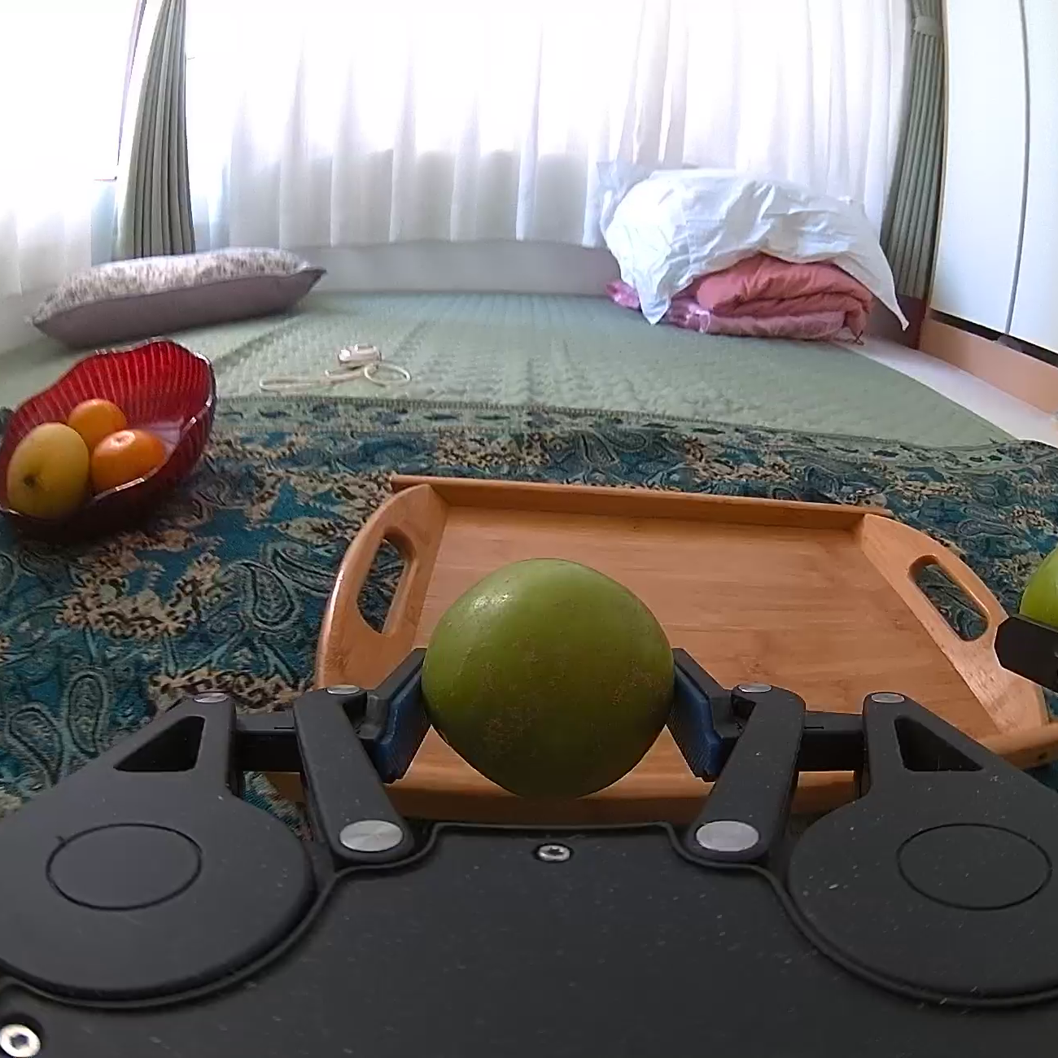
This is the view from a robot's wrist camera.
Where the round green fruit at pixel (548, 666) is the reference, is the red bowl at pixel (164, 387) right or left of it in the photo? left
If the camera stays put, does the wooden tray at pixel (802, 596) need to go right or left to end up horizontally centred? left
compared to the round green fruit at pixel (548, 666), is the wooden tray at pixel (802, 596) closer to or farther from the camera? farther
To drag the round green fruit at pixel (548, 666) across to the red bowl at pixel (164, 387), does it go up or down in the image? up
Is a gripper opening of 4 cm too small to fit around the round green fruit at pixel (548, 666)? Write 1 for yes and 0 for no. 1
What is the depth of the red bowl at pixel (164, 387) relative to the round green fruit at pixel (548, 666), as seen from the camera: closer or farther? farther
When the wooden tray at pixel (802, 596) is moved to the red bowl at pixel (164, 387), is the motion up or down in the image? up
